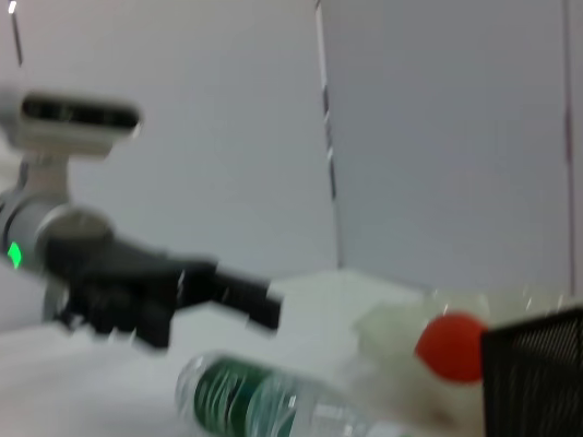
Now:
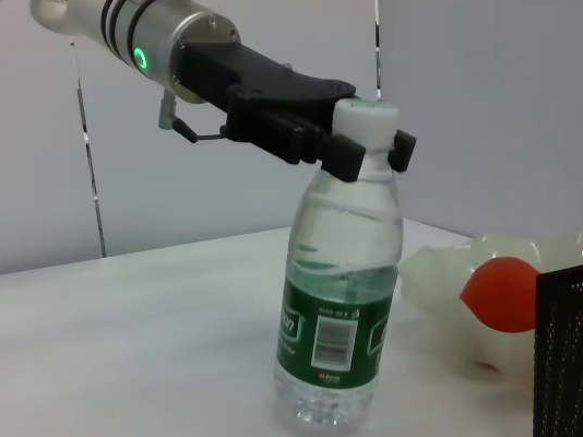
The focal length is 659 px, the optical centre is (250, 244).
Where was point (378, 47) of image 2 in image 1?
[327, 113]
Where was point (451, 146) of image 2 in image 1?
[402, 203]
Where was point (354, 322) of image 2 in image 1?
moved
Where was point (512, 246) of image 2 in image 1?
[461, 300]
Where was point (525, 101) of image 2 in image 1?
[467, 160]
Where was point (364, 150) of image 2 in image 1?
moved
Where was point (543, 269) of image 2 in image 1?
[492, 321]
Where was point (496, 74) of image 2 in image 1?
[439, 136]
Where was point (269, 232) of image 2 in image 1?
hidden
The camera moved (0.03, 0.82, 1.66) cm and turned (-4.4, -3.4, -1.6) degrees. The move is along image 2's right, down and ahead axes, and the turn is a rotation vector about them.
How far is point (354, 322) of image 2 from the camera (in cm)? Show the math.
Match in image 1: it moved, so can't triangulate
Depth by eye ≈ 35.5 cm
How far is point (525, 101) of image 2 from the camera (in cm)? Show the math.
Match in image 1: (467, 160)
Lens distortion: small
With the camera's turn undone = (467, 160) rotated by (4.4, 3.4, 1.6) degrees = (517, 112)
Shift in y = 112 - 101 = 11 px
Pixels from centre = 112 - 244 = -132 px
Depth = (focal length × move down - pixels from centre × move ahead) / shift = (659 × 0.82 - (-132) × 1.66) / 11 = (540.38 - (-219.12)) / 11 = 759.5 / 11 = 69.0 cm
